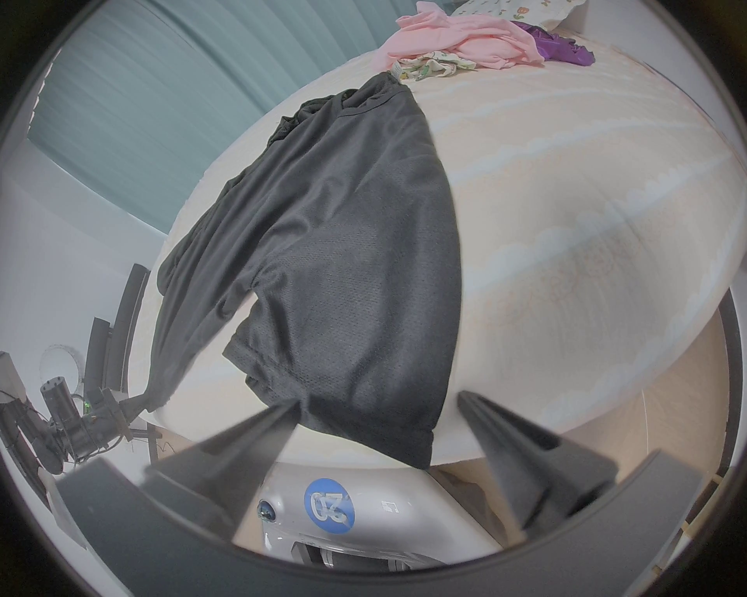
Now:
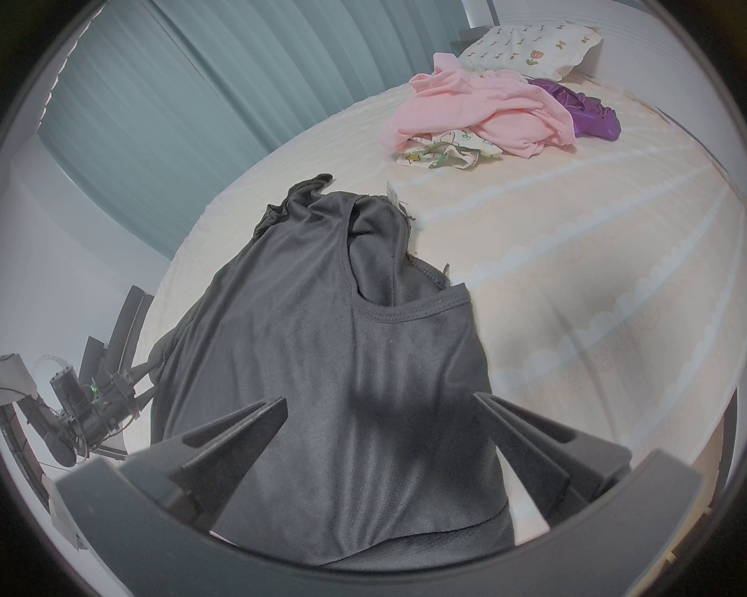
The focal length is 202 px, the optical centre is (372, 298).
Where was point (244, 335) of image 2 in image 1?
[256, 207]
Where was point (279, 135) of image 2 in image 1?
[273, 97]
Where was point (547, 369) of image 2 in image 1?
[519, 149]
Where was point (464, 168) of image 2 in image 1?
[444, 76]
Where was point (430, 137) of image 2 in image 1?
[414, 57]
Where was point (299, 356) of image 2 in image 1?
[308, 191]
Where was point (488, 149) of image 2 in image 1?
[464, 62]
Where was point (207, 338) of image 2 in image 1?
[218, 232]
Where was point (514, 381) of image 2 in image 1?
[492, 156]
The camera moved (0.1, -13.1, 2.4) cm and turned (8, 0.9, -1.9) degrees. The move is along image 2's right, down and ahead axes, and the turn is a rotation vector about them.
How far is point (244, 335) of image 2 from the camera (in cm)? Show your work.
Same point in image 1: (256, 207)
Lens distortion: too large to triangulate
Depth ~ 20.8 cm
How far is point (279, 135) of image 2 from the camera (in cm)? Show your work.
Same point in image 1: (273, 97)
Lens distortion: too large to triangulate
Depth ~ 106.4 cm
